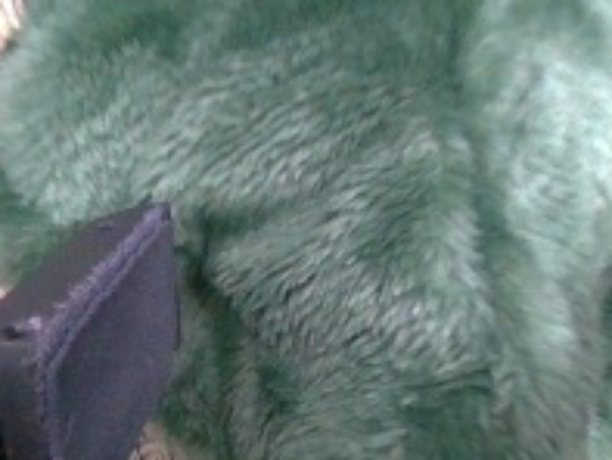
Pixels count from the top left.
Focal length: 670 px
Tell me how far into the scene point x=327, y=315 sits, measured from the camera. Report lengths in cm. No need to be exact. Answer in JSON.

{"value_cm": 12}

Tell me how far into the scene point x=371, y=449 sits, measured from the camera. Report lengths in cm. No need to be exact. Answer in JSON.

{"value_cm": 11}

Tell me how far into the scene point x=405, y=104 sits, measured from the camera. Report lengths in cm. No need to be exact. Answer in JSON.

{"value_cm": 12}

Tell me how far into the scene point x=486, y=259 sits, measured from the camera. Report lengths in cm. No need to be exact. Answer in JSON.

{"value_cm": 12}

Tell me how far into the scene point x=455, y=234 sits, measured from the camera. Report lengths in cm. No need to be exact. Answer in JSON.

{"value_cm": 12}

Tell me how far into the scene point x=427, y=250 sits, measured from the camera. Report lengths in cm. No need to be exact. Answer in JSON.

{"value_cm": 11}

